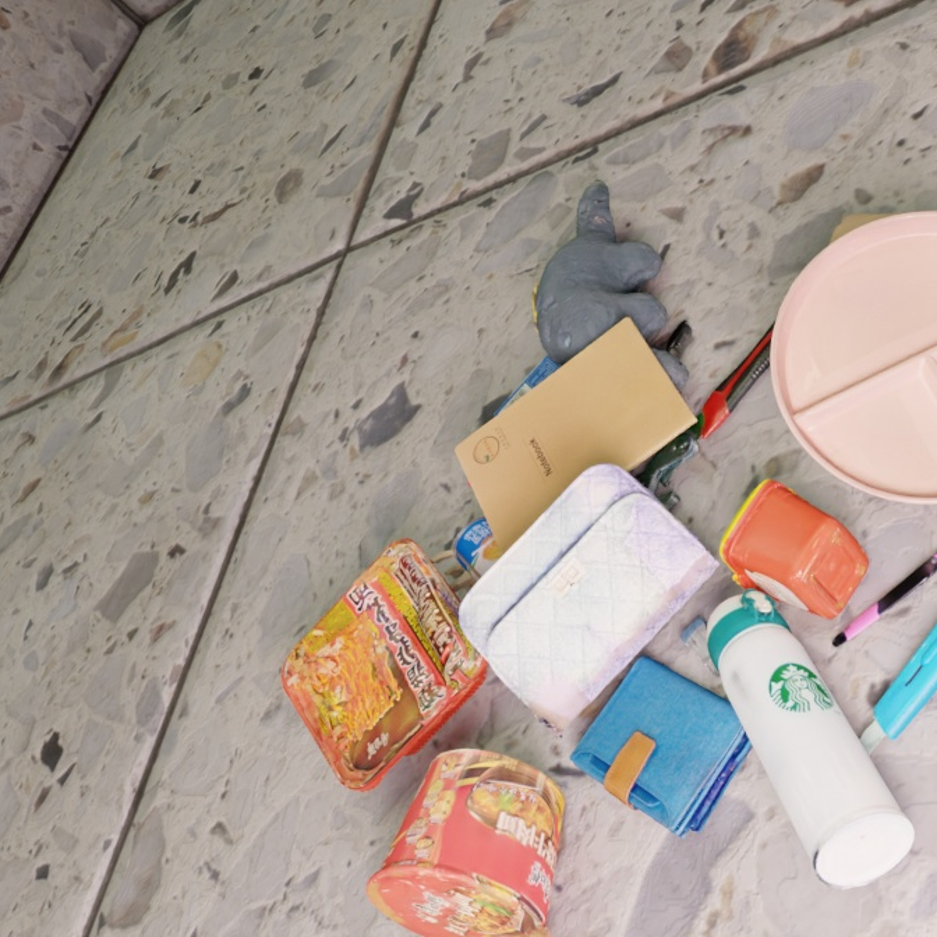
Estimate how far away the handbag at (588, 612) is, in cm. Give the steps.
Opposite edges: (666, 509), (500, 682)
True size across the view ≈ 19.3 cm
Size in the image = √((666 − 500)² + (682 − 509)²) = 240 px
Focal length ≈ 1280 px
Distance = focal length × true size / size in the image = 1280 × 19.3 / 240 = 102.9 cm
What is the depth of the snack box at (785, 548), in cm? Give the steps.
Opposite edges: (734, 516), (854, 593)
True size across the view ≈ 10.6 cm
Size in the image = √((854 − 734)² + (593 − 516)²) = 143 px
Distance = focal length × true size / size in the image = 1280 × 10.6 / 143 = 94.9 cm
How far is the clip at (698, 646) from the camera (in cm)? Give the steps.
Opposite edges: (702, 616), (714, 676)
True size across the view ≈ 4.8 cm
Size in the image = √((714 − 702)² + (676 − 616)²) = 61 px
Distance = focal length × true size / size in the image = 1280 × 4.8 / 61 = 100.7 cm
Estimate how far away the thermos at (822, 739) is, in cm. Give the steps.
Opposite edges: (716, 606), (881, 877)
True size across the view ≈ 21.6 cm
Size in the image = √((881 − 716)² + (877 − 606)²) = 317 px
Distance = focal length × true size / size in the image = 1280 × 21.6 / 317 = 87.2 cm
